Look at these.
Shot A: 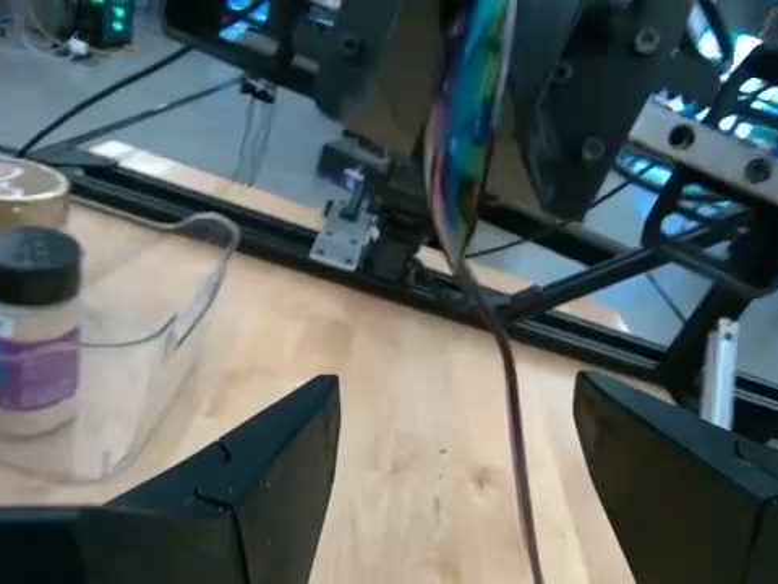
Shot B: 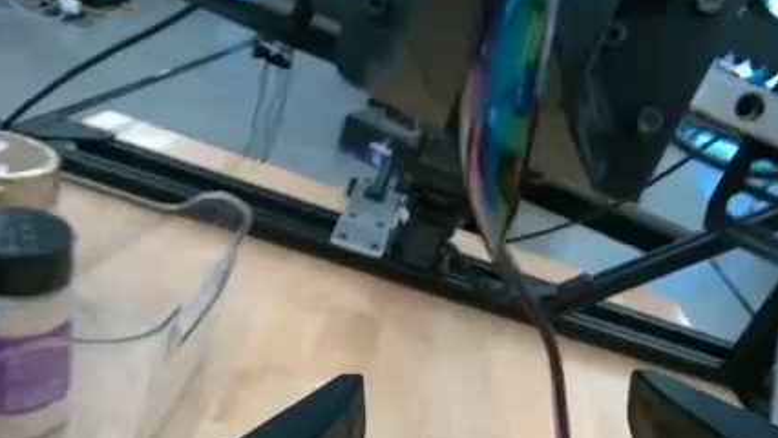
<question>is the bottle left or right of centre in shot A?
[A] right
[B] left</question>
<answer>B</answer>
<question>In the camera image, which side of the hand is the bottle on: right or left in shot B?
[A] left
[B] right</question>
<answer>A</answer>
